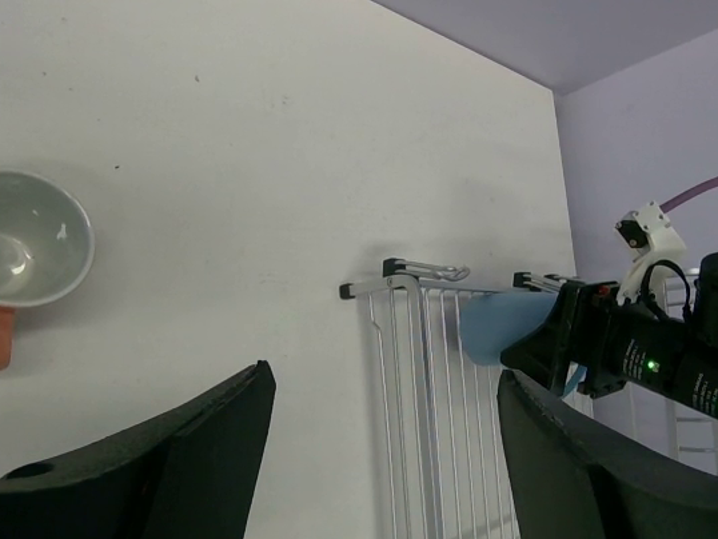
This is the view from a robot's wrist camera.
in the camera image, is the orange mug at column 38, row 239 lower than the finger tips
no
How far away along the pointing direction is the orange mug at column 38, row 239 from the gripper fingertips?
about 15.0 cm
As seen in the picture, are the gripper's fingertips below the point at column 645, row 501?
no
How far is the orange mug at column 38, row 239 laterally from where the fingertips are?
left by 21.8 cm
